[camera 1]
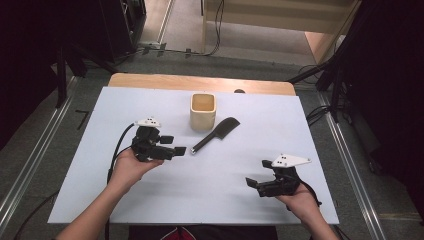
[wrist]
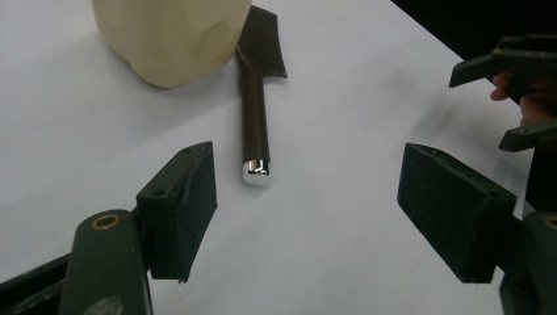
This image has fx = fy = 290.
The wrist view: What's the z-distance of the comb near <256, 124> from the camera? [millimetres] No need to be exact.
206

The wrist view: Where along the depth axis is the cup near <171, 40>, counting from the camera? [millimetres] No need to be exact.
171

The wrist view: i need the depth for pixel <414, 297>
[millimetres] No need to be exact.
204

